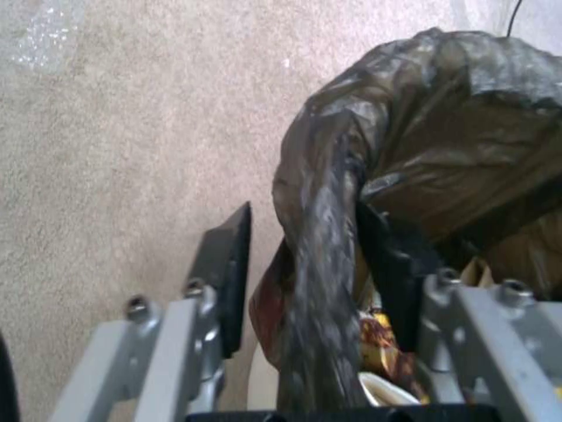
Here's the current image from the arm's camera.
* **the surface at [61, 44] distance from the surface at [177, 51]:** 143 mm.
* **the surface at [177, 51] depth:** 417 mm.
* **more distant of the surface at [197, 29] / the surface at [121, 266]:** The surface at [197, 29].
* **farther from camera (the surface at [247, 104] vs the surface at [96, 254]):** The surface at [247, 104].
